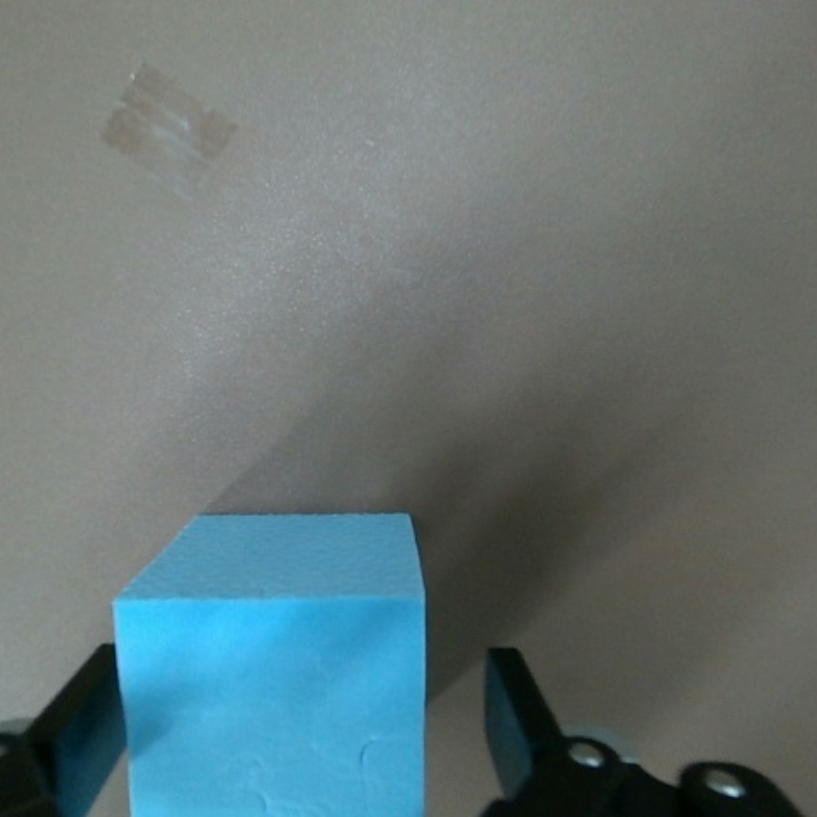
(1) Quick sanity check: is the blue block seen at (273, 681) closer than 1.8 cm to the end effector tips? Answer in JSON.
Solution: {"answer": false}
